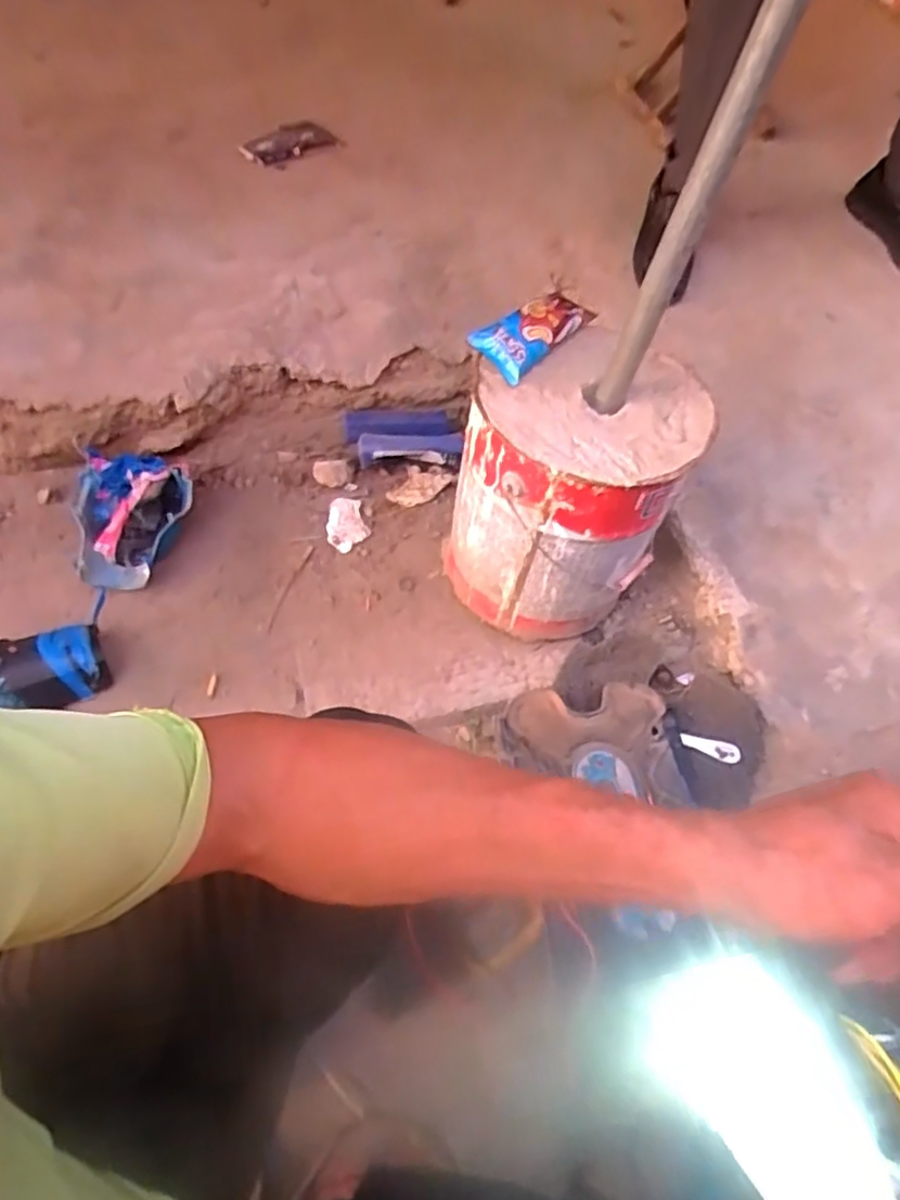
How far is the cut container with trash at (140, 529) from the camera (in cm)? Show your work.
Edge pixels: (114, 461), (114, 591)
Physical size ≈ 20.3 cm
Size in the image = 591 − 461 = 130 px
Focal length ≈ 700 px
Depth = focal length × physical size ÷ size in the image = 700 × 20.3 ÷ 130 = 109.3 cm
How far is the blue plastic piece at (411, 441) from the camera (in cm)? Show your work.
Edge pixels: (345, 439), (462, 432)
Physical size ≈ 20.5 cm
Size in the image = √((462 − 345)² + (439 − 432)²) = 117 px
Depth = focal length × physical size ÷ size in the image = 700 × 20.5 ÷ 117 = 122.6 cm
